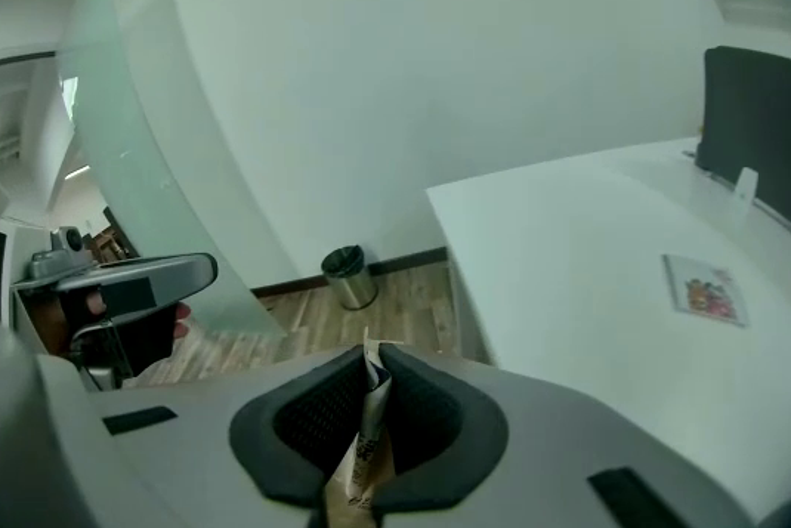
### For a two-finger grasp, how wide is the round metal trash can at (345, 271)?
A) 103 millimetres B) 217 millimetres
B

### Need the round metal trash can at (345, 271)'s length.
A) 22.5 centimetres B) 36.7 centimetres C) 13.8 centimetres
B

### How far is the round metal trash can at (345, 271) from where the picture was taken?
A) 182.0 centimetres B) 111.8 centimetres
B

